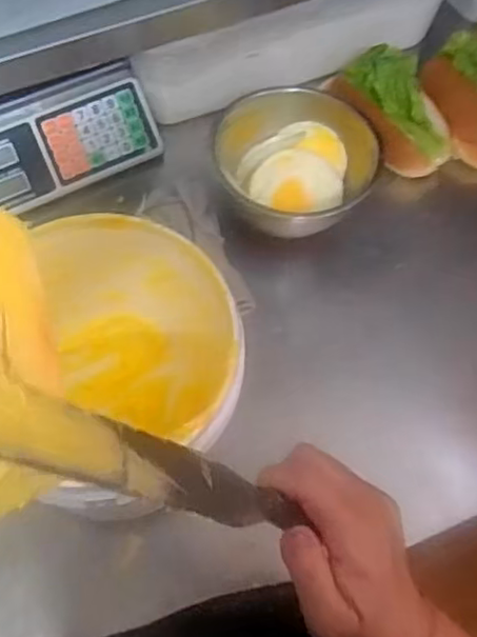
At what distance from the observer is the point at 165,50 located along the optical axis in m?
0.67

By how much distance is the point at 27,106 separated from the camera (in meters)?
0.69

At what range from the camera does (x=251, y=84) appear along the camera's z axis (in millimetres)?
770

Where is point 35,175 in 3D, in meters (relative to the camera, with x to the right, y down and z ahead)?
(-0.227, -0.159, 0.708)

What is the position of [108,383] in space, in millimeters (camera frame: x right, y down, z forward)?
(-126, 62, 635)

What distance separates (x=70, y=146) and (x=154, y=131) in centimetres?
10.2

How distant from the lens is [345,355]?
30.74 inches

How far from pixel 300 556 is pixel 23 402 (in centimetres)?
19.9

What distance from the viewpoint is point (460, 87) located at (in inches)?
30.29

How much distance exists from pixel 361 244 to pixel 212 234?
0.20 meters

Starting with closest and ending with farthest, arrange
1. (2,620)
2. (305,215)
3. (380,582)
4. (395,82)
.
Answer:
(380,582) < (2,620) < (305,215) < (395,82)

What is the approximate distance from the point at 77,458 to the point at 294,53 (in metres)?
0.68

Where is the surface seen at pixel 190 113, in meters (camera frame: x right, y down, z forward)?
(-0.060, -0.249, 0.783)

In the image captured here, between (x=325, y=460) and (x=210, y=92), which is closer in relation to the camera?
(x=325, y=460)

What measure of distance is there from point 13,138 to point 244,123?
262 millimetres

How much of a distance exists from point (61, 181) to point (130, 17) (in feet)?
0.65

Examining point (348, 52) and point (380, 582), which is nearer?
point (380, 582)

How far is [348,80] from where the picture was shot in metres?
0.76

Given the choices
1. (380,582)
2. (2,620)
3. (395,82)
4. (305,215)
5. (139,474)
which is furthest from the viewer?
(395,82)

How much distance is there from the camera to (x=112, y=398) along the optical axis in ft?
2.07

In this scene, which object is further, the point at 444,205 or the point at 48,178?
the point at 444,205

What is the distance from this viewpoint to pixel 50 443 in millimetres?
197

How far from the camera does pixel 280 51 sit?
76.1cm
